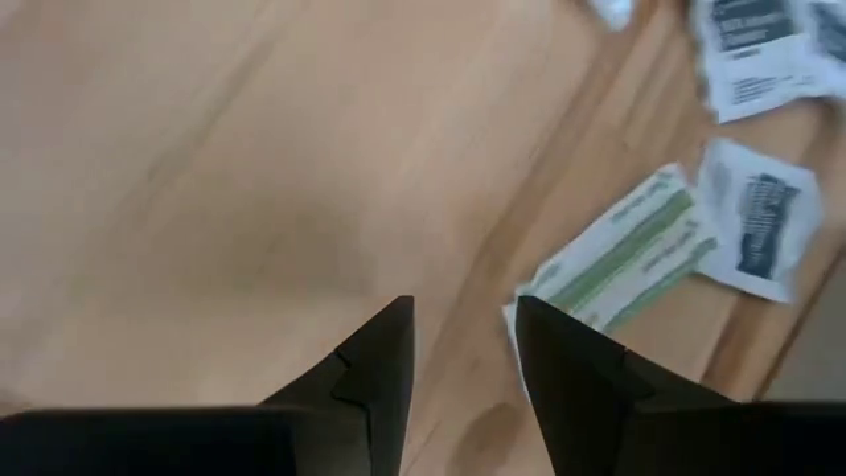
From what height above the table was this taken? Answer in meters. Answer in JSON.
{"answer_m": 0.11}

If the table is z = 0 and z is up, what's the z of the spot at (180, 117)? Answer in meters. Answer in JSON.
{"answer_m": 0.00}

